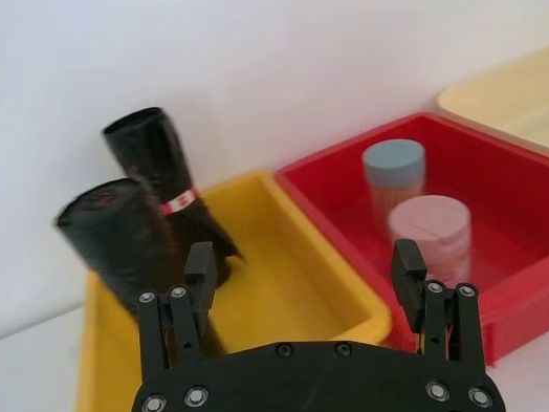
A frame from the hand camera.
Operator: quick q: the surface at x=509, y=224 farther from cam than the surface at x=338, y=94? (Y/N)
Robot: N
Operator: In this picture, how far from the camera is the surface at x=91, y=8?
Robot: 317 mm
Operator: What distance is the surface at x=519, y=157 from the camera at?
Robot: 327 mm
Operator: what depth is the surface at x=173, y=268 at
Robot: 237 mm
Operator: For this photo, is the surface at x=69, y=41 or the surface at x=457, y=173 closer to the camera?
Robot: the surface at x=69, y=41
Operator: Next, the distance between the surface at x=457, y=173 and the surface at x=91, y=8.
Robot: 353 mm
